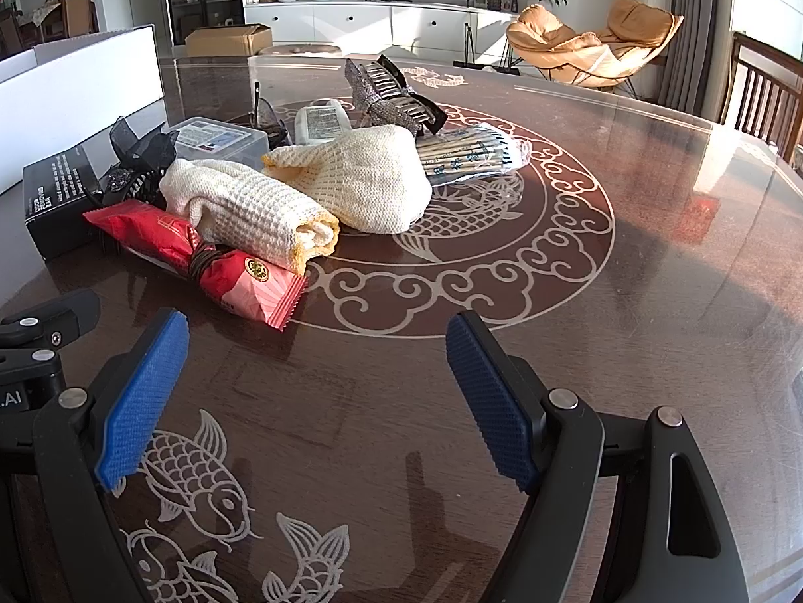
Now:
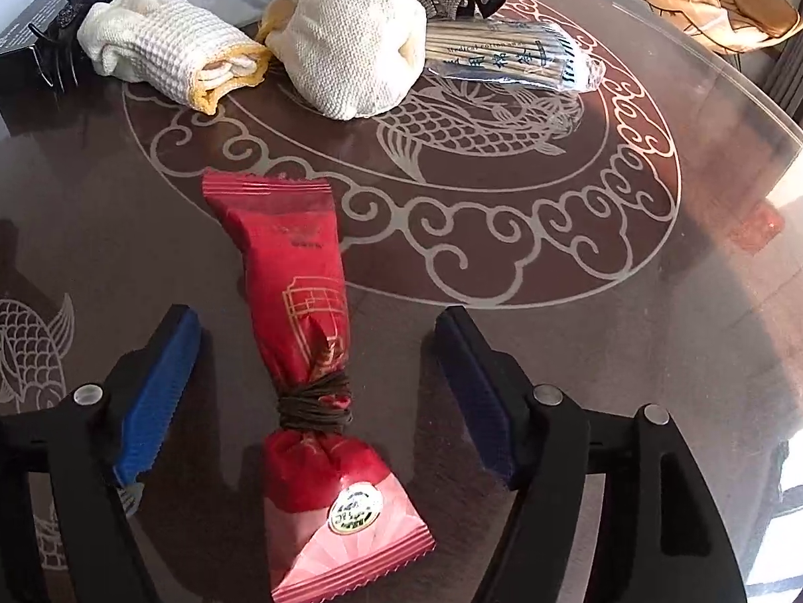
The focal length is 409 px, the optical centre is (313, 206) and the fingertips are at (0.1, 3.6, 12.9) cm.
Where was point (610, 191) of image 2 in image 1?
[562, 228]
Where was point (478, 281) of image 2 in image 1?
[504, 310]
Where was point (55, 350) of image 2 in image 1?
[212, 457]
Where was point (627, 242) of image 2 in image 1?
[587, 255]
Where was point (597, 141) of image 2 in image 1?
[541, 198]
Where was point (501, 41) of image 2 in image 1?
[452, 149]
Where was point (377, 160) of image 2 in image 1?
[404, 256]
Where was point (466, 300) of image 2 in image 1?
[502, 322]
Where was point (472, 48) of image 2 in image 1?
[434, 160]
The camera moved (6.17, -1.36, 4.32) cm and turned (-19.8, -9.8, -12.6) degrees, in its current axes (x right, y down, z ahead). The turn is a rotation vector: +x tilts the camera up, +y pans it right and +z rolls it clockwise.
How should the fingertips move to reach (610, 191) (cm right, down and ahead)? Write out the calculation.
Same point in image 1: (562, 228)
Lens distortion: too large to triangulate
Depth by eye ≈ 15.7 cm
Right of the camera ≈ 14.1 cm
Down from the camera ≈ -0.7 cm
From the fingertips = (right, down, depth) − fingertips = (14.1, -0.7, 15.7) − (0.1, 3.6, 12.9) = (14.0, -4.3, 2.8) cm
Would the fingertips close on that exact spot? no
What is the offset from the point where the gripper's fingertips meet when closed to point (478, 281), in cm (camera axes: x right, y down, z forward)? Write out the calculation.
Same point in image 1: (504, 310)
Lens distortion: too large to triangulate
Depth by eye ≈ 13.2 cm
Right of the camera ≈ 5.7 cm
Down from the camera ≈ 2.6 cm
From the fingertips = (right, down, depth) − fingertips = (5.7, 2.6, 13.2) − (0.1, 3.6, 12.9) = (5.6, -1.0, 0.3) cm
Would the fingertips close on that exact spot? no
